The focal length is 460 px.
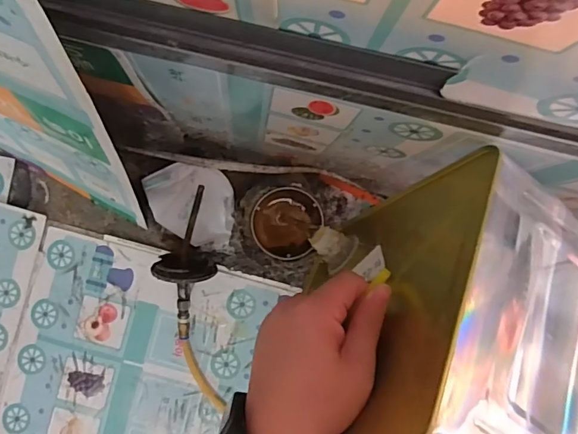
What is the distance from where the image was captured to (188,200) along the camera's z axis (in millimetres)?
608

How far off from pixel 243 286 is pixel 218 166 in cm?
16.9

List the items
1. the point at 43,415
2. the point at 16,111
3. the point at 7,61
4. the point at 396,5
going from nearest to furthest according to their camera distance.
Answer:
the point at 396,5 → the point at 7,61 → the point at 16,111 → the point at 43,415

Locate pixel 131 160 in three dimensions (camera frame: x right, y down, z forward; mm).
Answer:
(-220, -78, 630)

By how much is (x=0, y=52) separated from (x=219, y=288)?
0.412 meters

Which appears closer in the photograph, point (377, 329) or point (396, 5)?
point (396, 5)

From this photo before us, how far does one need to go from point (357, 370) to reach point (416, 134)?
190mm

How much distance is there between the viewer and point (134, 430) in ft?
2.049

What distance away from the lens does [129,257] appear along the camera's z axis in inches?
24.69

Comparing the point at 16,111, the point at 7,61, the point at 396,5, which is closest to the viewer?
the point at 396,5

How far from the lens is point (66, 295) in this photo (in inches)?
24.55

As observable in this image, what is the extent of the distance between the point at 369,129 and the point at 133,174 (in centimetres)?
37.8

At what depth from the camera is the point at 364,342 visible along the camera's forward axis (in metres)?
0.309

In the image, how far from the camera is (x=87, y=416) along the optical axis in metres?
0.622

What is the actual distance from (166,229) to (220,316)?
141mm

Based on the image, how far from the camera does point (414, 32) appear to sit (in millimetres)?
225

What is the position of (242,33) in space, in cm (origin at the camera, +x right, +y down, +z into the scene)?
(-2.7, -10.7, 27.0)

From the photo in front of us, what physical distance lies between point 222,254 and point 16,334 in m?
0.310

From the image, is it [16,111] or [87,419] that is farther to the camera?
[87,419]

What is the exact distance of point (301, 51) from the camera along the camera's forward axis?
27.6 centimetres

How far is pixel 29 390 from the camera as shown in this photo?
61.9 centimetres

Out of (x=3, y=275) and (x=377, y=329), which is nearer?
(x=377, y=329)

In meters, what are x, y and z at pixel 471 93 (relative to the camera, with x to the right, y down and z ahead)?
(0.105, -0.072, 0.276)
